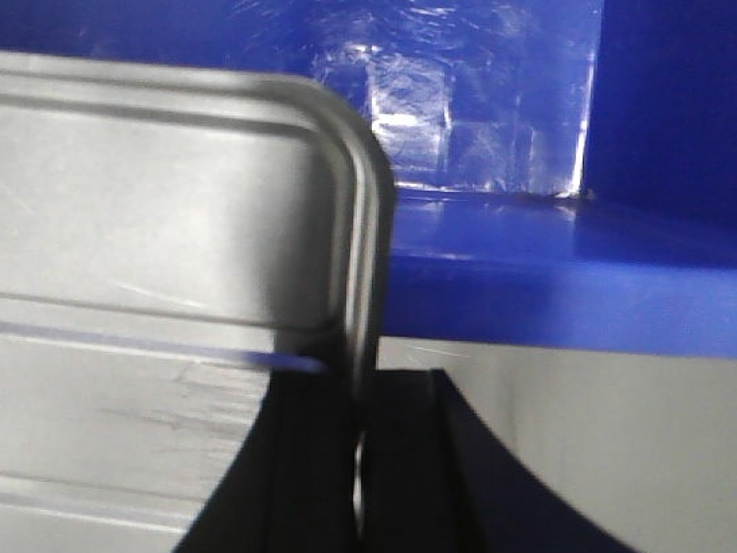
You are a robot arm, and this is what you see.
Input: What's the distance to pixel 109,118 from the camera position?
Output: about 114 millimeters
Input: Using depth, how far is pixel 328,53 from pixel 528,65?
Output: about 84 millimeters
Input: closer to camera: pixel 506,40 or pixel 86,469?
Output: pixel 86,469
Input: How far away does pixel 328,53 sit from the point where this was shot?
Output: about 277 millimeters
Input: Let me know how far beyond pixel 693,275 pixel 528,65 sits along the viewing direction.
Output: about 145 millimeters
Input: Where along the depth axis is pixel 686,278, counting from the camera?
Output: about 126 millimeters
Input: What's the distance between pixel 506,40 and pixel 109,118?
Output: about 199 millimeters
